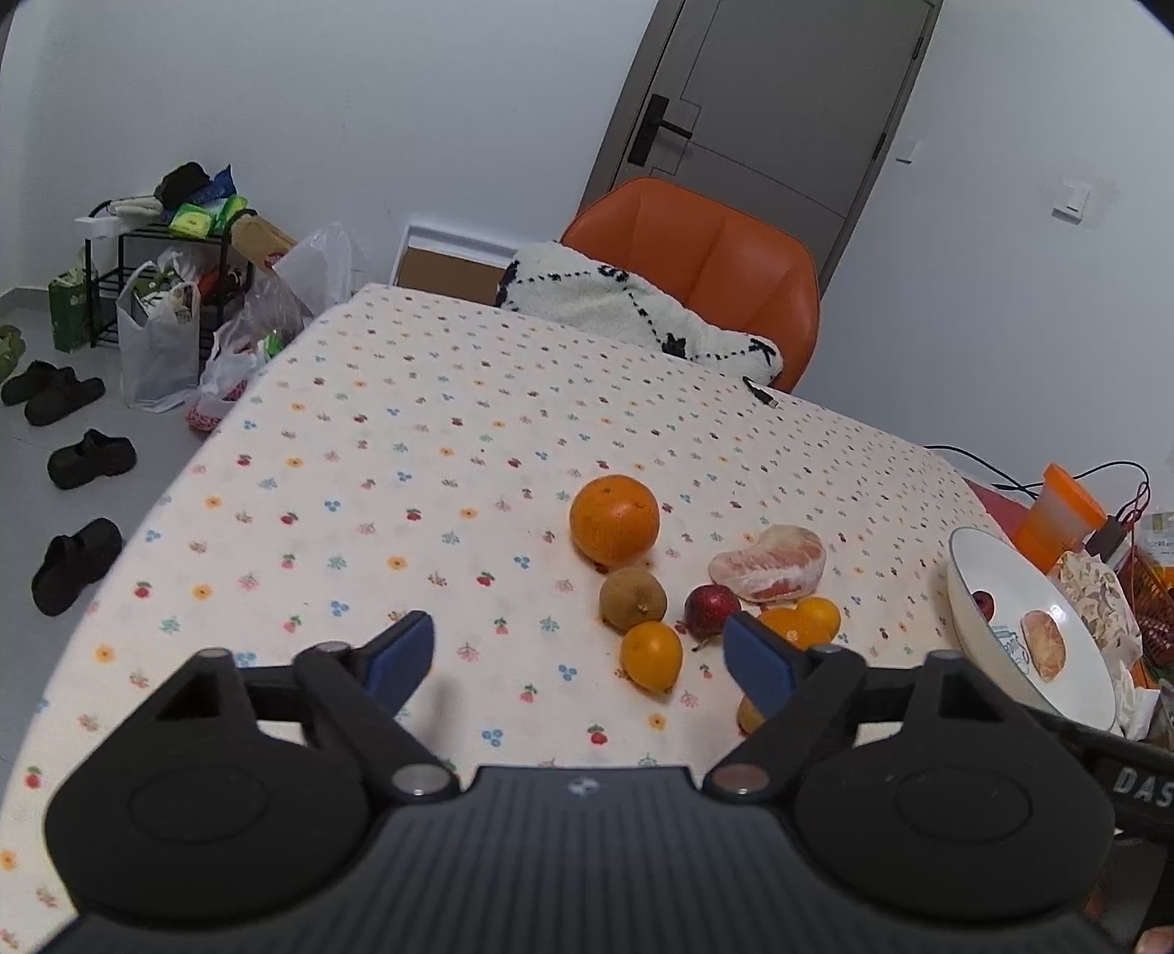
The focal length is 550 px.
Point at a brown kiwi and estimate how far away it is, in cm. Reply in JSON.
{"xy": [633, 597], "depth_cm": 21.1}
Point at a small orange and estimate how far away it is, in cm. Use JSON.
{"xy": [650, 647], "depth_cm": 19.5}
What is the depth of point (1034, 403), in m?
0.855
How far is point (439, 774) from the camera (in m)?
0.061
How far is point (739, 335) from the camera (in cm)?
84.6
